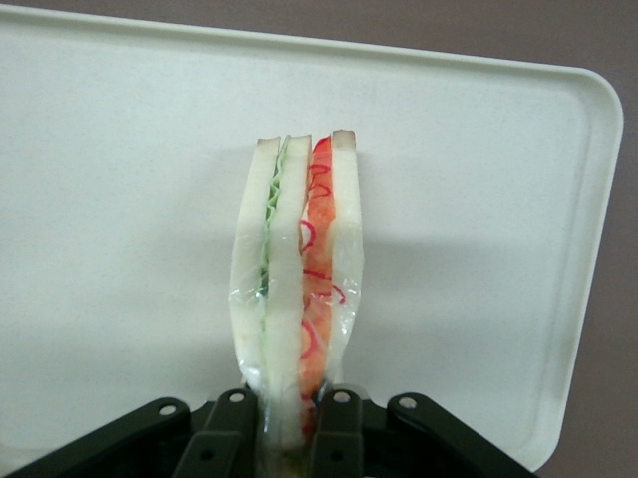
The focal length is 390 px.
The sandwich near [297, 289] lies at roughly 14.1 centimeters from the camera.
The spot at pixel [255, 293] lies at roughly 14.1 centimeters from the camera.
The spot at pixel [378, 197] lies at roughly 22.7 centimeters from the camera.
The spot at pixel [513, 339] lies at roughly 25.2 centimeters from the camera.
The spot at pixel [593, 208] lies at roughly 23.7 centimeters from the camera.
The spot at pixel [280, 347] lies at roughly 13.5 centimeters from the camera.
